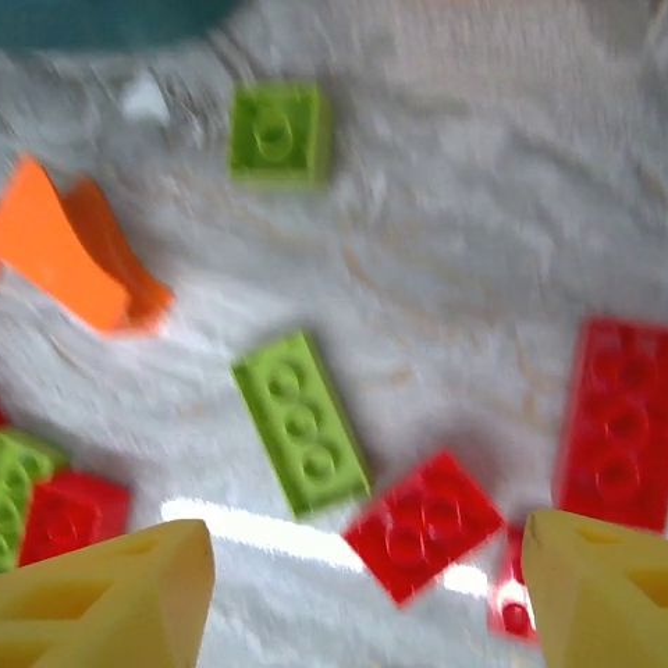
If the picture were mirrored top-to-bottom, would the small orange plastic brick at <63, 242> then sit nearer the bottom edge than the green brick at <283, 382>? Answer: Yes.
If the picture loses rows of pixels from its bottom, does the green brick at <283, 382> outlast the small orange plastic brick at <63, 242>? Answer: No.
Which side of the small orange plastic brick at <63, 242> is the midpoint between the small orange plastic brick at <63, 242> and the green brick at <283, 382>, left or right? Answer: Right.
